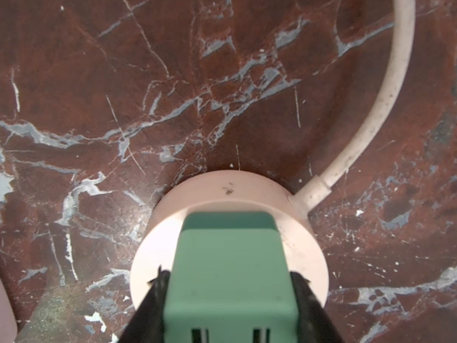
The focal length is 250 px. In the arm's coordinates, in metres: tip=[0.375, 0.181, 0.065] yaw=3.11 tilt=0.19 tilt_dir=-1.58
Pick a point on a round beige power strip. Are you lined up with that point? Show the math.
Round beige power strip: pixel (229, 190)
Going straight down, the gripper lands at: (224, 283)
Error right in the picture ≈ 0.002 m
Error up in the picture ≈ 0.020 m
Picture right, in the arm's axes = (cos(yaw), sin(yaw)) = (cos(3.11), sin(3.11)) = (-1.000, 0.032)
Picture up, in the arm's axes = (-sin(yaw), cos(yaw)) = (-0.032, -1.000)
Move = error right × picture right + error up × picture up = 0.002 × (-1.000, 0.032) + 0.020 × (-0.032, -1.000) = (-0.003, -0.020) m
Target = tip + move = (0.375, 0.181) + (-0.003, -0.020) = (0.372, 0.161) m
Length of the move = √((-0.003)² + (-0.020)²) = 0.02022 m
Lined up (within 0.02 m)? 0.02022 ≥ 0.02, so no
